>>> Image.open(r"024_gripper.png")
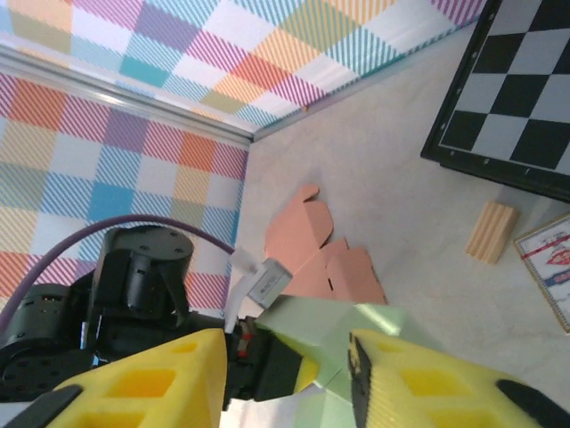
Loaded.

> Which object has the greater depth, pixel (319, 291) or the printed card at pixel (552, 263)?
pixel (319, 291)
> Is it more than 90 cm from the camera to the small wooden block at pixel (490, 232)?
nope
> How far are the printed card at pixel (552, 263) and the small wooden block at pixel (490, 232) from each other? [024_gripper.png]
6.2 cm
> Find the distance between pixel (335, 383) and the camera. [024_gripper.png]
34.0 cm
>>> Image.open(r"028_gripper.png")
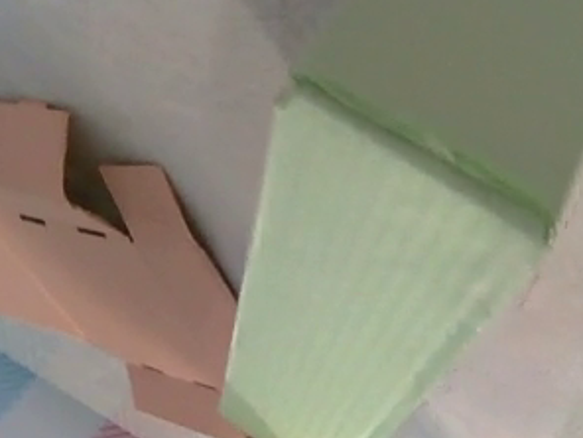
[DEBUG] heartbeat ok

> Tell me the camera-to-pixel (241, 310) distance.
15.5 cm
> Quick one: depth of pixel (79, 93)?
34.3 cm
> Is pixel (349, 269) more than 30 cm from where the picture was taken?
nope
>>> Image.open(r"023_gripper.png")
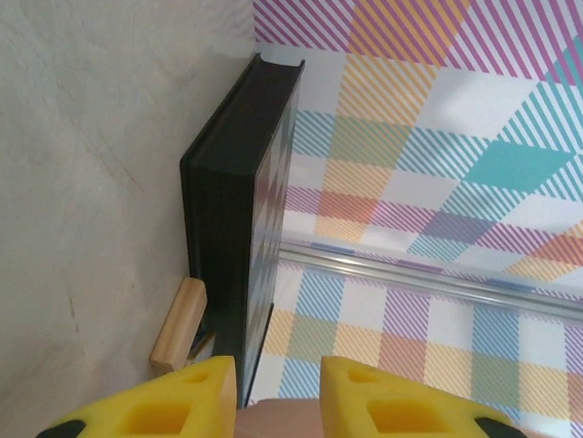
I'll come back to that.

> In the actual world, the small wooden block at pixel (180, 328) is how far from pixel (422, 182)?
40.4 cm
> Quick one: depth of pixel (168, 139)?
20.1 cm
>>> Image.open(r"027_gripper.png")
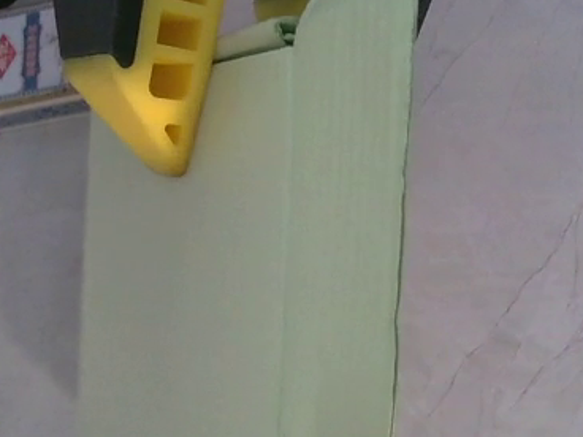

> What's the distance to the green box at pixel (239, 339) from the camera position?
13.8 cm
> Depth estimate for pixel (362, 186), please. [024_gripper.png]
54.1 cm
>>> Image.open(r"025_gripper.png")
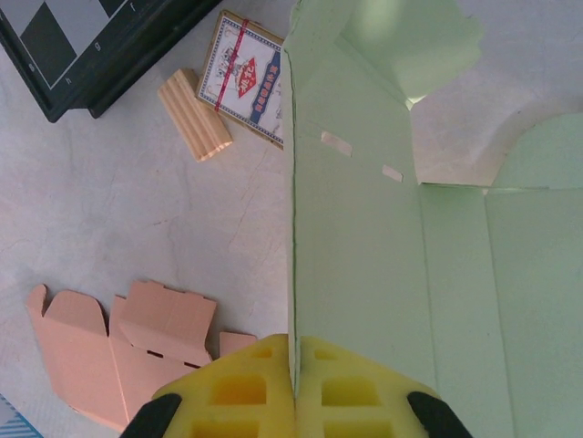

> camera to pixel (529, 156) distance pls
19.3 cm
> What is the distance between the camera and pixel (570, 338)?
18.2 cm
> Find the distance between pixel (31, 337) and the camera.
48.5 cm
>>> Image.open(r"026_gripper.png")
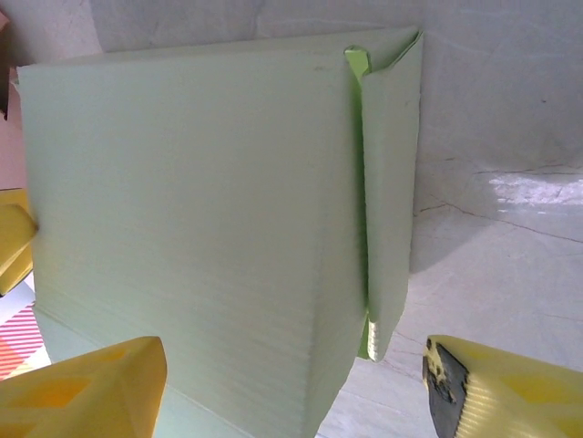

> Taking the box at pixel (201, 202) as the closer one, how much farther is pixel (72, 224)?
3.9 cm
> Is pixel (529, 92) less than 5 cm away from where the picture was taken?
nope
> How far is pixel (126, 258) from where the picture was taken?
12.2 cm
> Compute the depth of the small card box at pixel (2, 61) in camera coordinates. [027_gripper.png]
30.4 cm
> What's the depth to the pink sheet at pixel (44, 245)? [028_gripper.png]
46.0 cm
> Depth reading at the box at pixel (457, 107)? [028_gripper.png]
9.9 cm
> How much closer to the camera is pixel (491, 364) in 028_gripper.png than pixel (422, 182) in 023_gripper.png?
21.7 cm
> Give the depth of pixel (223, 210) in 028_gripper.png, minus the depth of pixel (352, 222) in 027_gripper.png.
24.1 cm
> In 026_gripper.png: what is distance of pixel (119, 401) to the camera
7.1 cm
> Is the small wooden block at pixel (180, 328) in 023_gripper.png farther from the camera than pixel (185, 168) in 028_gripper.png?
nope
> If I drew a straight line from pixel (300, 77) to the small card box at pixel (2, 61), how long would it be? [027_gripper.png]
23.2 cm
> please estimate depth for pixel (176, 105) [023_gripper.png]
20.5 cm
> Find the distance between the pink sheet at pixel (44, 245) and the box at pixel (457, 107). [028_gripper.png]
39.7 cm
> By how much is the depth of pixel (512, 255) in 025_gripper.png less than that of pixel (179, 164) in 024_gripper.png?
68.5 cm
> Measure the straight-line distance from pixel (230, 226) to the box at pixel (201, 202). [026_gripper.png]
1.1 cm
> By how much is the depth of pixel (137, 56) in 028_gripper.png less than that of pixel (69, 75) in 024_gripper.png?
43.8 cm
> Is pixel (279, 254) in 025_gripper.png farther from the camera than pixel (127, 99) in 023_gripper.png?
yep
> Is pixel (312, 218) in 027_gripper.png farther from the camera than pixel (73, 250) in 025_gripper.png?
nope
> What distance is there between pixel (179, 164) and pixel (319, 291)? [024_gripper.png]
51.7 cm
